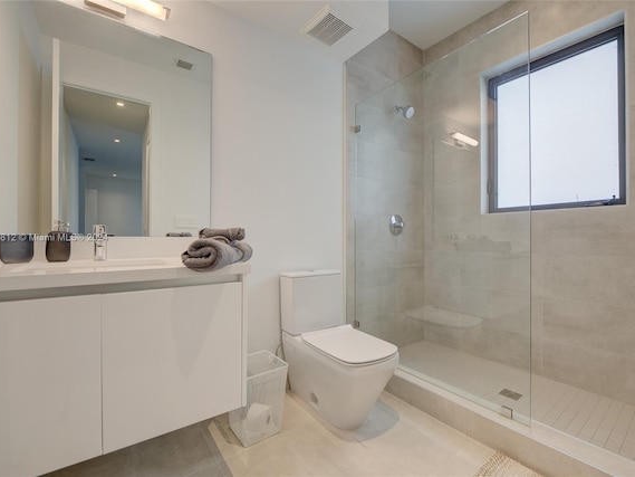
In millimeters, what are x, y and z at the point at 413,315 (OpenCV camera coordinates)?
(738, 591, 2294)

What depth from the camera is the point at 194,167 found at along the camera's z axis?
1.55 metres

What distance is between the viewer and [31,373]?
764 millimetres

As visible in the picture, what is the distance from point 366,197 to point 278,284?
2.99 feet

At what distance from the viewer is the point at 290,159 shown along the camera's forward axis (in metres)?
1.89

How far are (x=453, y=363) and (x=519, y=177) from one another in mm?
1275

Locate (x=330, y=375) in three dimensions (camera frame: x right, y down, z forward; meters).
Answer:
(0.06, 0.65, 1.43)

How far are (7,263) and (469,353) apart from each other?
2453 millimetres

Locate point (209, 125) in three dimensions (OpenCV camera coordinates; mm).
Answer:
(-569, -594, 1592)

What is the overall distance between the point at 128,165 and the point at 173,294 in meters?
0.82

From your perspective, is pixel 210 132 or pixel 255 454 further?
pixel 210 132

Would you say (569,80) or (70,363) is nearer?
(70,363)

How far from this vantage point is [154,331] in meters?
0.93

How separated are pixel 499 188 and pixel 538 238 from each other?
42 centimetres

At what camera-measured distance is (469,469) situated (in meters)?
1.25

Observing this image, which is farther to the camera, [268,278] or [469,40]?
[469,40]

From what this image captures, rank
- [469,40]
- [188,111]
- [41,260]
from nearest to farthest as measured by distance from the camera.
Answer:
1. [41,260]
2. [188,111]
3. [469,40]

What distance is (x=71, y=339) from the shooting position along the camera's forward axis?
2.66 ft

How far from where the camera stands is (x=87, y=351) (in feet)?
2.72

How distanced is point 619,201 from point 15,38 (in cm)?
302

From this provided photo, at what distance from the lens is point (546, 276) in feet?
6.39

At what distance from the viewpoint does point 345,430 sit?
1.50m

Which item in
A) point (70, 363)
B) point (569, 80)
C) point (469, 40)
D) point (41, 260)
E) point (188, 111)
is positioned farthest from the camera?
point (469, 40)
